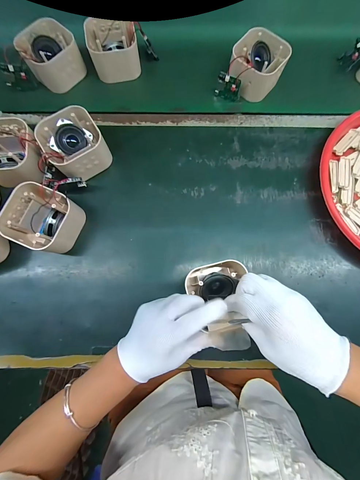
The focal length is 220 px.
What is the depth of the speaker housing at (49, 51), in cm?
41.3
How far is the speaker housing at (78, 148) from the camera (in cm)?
35.9
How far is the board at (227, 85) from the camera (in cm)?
40.6
